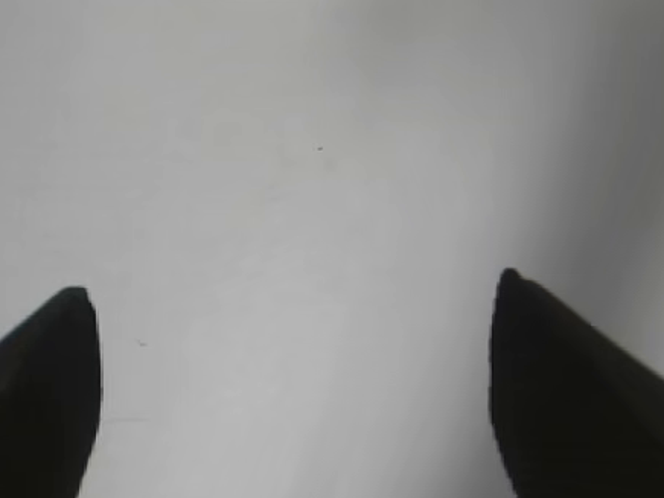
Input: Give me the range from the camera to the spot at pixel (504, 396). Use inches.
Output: Approximately 4.6 in.
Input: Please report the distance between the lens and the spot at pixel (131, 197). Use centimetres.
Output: Estimated at 32.3 cm.
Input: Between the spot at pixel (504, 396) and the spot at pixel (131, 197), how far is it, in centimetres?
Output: ~23.9 cm
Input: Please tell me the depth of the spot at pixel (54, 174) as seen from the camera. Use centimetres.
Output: Depth: 32.4 cm.
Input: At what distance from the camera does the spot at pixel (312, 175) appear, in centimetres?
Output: Looks like 31.2 cm.
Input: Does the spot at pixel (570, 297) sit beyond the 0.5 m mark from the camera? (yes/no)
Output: No
